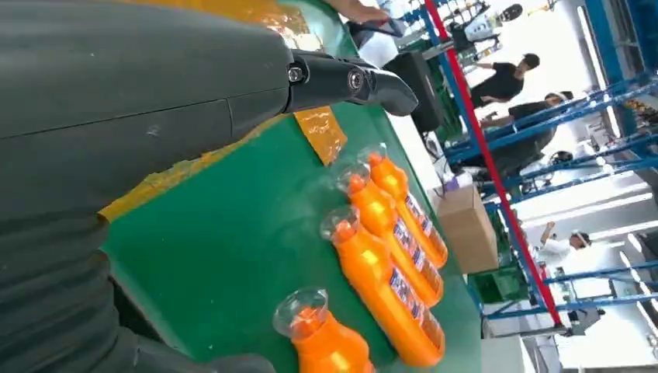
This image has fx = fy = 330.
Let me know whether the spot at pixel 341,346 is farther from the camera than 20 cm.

Yes

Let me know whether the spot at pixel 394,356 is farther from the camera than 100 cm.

No

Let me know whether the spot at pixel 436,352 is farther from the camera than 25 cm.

Yes

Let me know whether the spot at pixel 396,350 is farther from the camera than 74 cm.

No

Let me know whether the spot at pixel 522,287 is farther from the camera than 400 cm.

No

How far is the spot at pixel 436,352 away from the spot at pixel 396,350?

Approximately 6.2 cm

